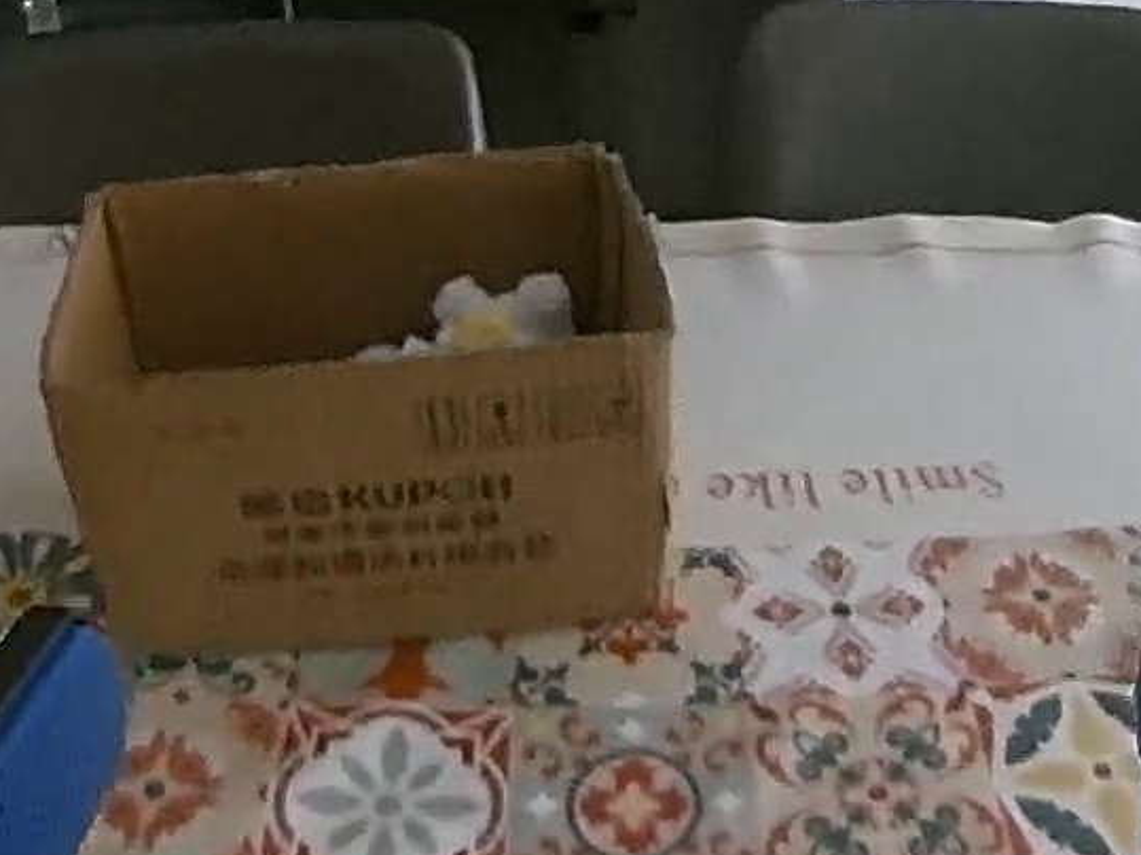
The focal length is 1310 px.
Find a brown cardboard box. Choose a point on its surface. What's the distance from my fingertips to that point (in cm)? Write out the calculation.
Where the fingertips would meet: at (636, 604), depth ≈ 12.9 cm
Brown cardboard box: at (269, 492), depth ≈ 46.6 cm
Ahead = object depth − fingertip depth = 46.6 − 12.9 = 33.7 cm
Right of the fingertips ≈ -13.3 cm
Down from the fingertips ≈ 5.5 cm
Distance = √(ahead² + right² + down²) = √(33.7² + (-13.3)² + 5.5²) = 36.6 cm
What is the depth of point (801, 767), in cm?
46.7
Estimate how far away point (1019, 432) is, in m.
0.643
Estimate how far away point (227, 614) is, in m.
0.497
